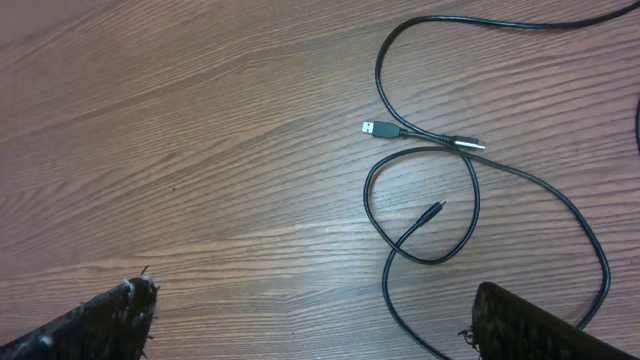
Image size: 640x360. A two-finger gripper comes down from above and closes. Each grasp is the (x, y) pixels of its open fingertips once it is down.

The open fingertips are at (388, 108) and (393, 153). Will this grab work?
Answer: Yes

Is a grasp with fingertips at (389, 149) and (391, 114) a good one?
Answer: Yes

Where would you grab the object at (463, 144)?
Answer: [[393, 113], [394, 149]]

